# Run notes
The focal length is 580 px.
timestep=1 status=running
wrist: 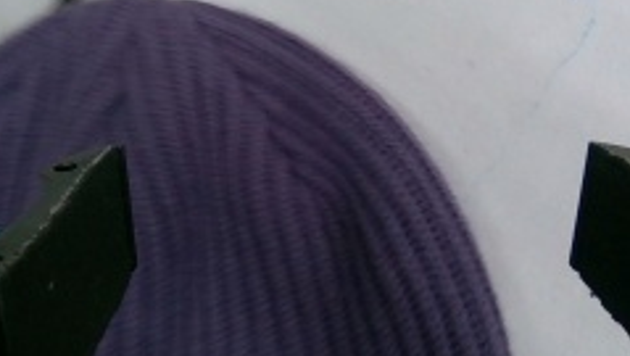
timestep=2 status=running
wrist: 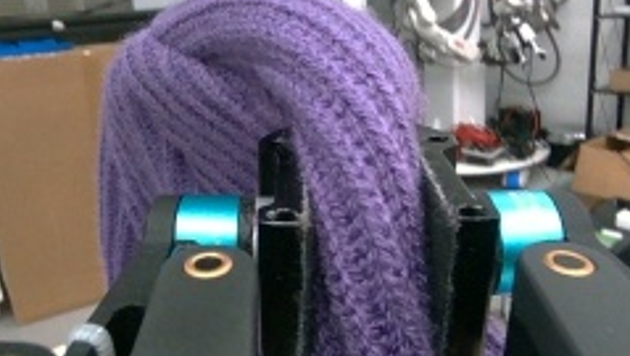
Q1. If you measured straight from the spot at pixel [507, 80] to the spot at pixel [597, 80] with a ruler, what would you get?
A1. ~0.571 m.

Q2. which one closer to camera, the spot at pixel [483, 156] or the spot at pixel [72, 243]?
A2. The spot at pixel [72, 243].

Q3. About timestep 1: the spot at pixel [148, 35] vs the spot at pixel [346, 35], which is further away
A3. The spot at pixel [346, 35].

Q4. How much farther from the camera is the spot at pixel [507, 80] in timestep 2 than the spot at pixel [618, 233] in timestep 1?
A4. 3.455 m.

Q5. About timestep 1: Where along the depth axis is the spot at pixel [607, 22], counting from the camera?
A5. ~0.175 m.

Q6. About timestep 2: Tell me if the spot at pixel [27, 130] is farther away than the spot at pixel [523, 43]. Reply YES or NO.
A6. NO.

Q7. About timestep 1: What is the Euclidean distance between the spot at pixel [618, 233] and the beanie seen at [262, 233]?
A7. ~0.087 m.

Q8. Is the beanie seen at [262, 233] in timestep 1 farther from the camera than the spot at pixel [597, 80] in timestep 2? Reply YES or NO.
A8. NO.

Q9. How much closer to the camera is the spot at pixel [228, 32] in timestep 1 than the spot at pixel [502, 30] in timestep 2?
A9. 2.783 m.

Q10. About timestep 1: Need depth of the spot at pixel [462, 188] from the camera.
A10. ~0.169 m.

